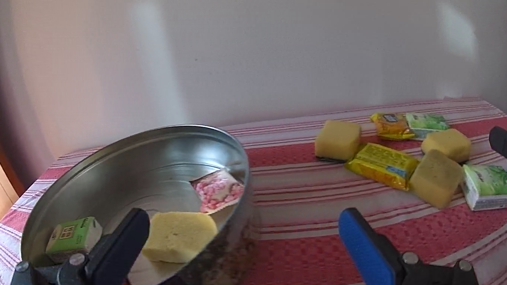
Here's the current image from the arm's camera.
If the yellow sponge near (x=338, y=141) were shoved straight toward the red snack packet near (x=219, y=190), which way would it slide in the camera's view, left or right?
Left
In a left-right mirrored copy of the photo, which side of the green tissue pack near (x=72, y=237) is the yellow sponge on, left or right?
Left
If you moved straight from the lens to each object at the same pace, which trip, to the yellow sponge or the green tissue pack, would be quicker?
The green tissue pack
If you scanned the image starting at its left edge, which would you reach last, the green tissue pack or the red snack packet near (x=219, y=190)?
The red snack packet
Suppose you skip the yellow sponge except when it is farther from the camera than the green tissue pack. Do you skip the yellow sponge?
No
